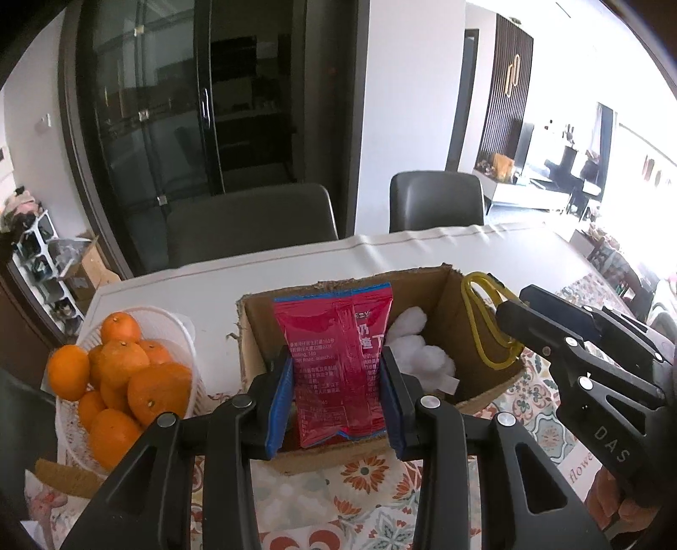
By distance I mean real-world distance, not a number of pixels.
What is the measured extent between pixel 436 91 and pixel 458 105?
5.763 ft

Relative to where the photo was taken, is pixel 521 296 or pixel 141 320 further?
pixel 141 320

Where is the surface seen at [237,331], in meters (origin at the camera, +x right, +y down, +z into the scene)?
(-0.153, 0.069, 0.381)

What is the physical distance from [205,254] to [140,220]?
1.134m

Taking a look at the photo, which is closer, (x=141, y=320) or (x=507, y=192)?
(x=141, y=320)

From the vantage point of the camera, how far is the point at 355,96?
1003mm

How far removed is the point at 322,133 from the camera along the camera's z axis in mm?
1300

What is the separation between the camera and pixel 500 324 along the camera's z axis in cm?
11.7

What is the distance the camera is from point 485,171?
2172mm

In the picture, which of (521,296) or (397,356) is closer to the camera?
(521,296)

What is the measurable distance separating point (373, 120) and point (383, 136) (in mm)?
111

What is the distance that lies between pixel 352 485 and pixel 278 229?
0.472 m

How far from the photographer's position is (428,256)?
0.535m

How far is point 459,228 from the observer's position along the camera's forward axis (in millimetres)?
630

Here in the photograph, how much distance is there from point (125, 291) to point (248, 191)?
13.79 inches

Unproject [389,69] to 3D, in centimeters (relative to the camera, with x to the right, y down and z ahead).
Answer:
(26.4, -107.4, 92.3)

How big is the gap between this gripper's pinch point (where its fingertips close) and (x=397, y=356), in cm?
15.3

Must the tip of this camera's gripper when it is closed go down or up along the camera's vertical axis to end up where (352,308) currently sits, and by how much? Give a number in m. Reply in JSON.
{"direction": "up", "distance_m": 0.026}

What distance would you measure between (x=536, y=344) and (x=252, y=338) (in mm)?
233

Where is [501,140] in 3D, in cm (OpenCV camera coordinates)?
(187.4, -165.7, 214.1)

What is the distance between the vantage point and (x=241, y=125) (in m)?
2.335

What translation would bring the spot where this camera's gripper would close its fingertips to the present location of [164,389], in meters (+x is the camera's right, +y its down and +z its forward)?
(-0.163, 0.062, 0.066)

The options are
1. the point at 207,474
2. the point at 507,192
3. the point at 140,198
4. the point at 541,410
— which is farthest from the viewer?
the point at 507,192

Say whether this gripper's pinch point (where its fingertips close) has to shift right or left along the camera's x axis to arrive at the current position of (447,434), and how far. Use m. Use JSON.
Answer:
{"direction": "right", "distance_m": 0.032}

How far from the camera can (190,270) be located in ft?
1.572

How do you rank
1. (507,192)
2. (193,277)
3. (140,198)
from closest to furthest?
(193,277), (140,198), (507,192)

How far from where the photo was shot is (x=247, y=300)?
227mm
